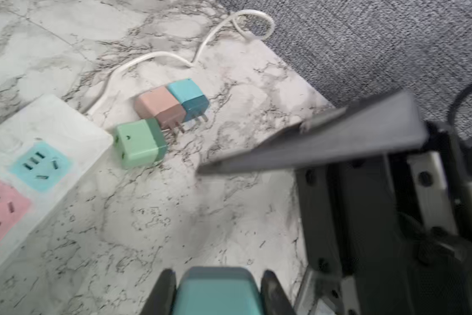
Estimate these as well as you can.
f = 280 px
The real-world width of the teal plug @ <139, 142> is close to 48 mm.
